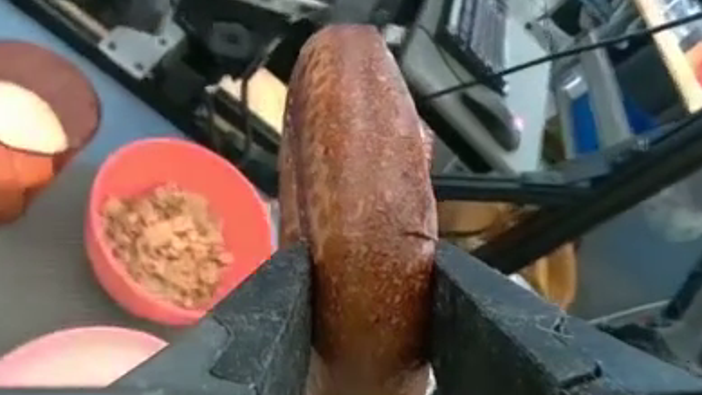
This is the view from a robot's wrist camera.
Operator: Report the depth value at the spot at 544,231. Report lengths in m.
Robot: That's 0.578 metres.
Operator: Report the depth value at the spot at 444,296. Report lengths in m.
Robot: That's 0.092 metres.
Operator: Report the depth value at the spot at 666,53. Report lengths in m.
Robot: That's 2.170 metres.
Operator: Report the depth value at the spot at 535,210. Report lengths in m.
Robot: That's 0.583 metres.
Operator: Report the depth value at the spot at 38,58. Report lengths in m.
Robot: That's 0.366 metres.
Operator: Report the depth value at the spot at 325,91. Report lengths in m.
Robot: That's 0.107 metres.
